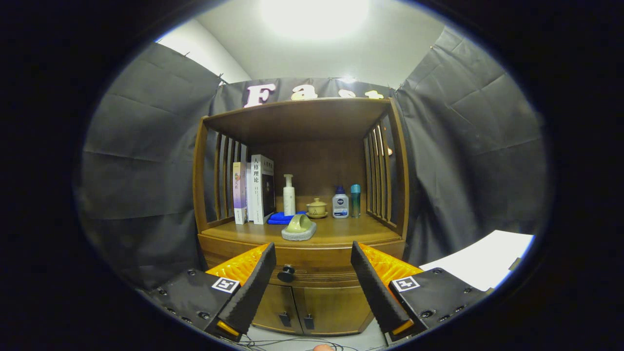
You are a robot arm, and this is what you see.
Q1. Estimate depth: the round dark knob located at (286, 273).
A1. 280 mm

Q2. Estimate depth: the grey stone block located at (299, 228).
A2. 366 mm

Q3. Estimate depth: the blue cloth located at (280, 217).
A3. 537 mm

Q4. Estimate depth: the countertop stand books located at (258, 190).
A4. 521 mm

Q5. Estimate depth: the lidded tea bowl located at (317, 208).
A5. 596 mm

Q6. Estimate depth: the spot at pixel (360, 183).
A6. 682 mm

